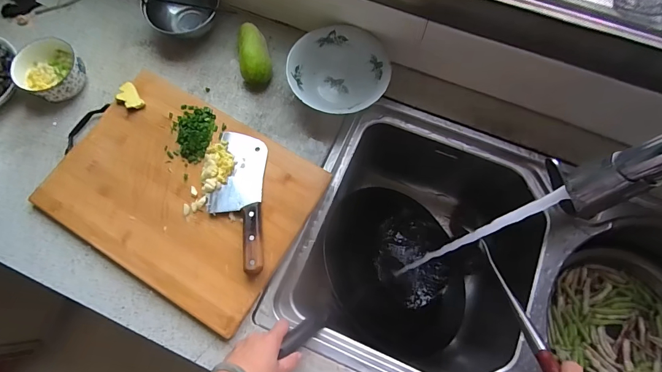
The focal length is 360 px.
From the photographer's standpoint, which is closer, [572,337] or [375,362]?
[375,362]

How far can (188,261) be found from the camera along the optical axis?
0.528 meters

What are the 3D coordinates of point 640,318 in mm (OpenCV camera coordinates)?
(574, 247, 672)

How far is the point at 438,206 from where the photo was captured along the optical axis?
791 millimetres

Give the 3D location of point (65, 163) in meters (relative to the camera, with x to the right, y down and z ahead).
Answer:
(-0.438, -0.038, 0.576)

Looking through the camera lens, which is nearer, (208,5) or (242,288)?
(242,288)

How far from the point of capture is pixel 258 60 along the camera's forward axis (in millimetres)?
601

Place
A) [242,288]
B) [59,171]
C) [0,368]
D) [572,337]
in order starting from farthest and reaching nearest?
[0,368], [572,337], [59,171], [242,288]

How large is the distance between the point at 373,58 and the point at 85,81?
20.41 inches

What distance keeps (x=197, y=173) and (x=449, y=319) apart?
20.64 inches

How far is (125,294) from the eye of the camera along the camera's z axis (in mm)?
522

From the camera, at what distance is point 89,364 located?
1.244 m

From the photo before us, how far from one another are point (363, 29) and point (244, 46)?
0.206m

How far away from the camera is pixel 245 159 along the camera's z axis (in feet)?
1.874

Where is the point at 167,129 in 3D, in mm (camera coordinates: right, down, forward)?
(-277, -96, 593)

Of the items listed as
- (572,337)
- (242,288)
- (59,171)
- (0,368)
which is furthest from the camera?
(0,368)

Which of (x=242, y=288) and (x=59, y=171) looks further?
(x=59, y=171)

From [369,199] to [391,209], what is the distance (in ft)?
0.176

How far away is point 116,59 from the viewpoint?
663 mm

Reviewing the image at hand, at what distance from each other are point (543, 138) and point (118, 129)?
0.716m

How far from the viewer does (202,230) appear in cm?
54.2

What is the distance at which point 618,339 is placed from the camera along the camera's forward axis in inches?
26.02

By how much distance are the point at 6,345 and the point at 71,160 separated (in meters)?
0.893
